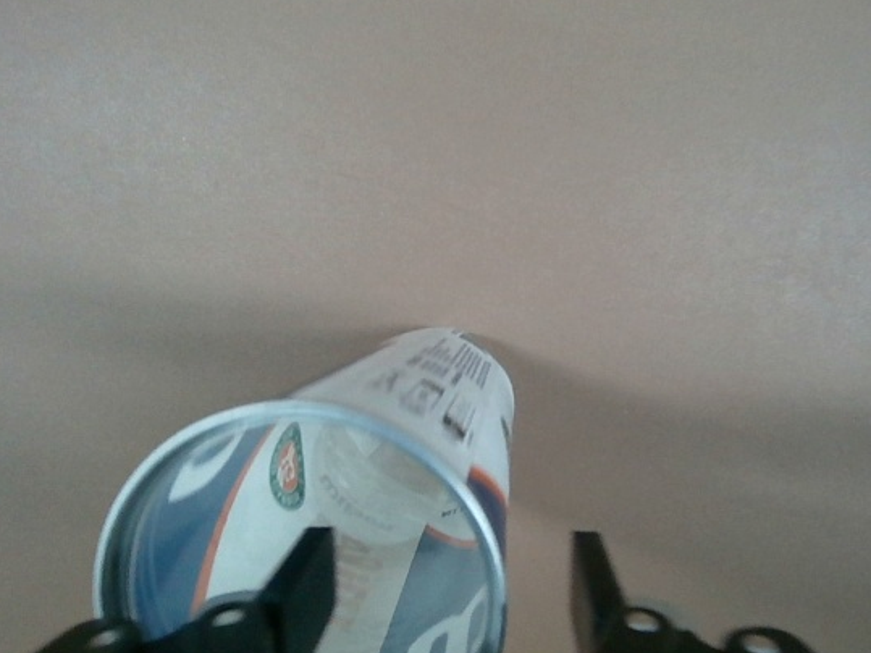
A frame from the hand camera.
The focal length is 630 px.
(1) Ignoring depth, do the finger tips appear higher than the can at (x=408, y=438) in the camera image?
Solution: No.
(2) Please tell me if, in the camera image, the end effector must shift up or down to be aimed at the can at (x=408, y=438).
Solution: Up, as the camera sees it.
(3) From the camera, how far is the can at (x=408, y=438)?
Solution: It's roughly 125 mm from the lens.
